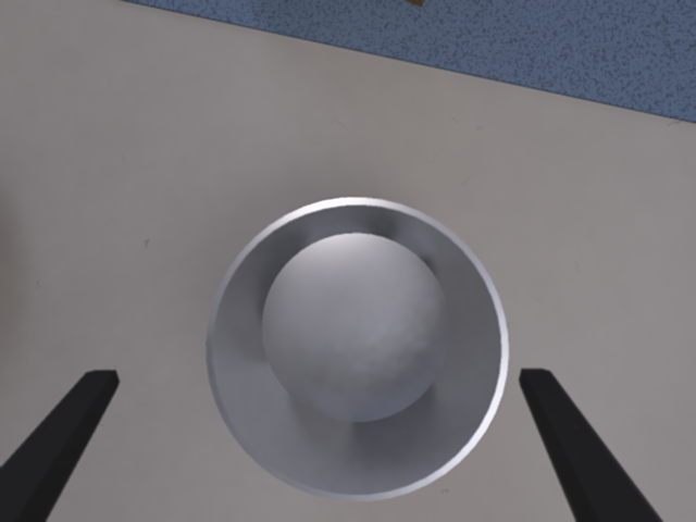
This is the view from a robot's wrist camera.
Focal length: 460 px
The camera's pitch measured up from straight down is 1°.
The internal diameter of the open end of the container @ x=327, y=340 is 88 mm.
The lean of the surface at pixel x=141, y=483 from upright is 90°.
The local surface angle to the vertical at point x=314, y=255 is 90°.
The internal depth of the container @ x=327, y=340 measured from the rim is 53 mm.
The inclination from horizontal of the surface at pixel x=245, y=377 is 86°.
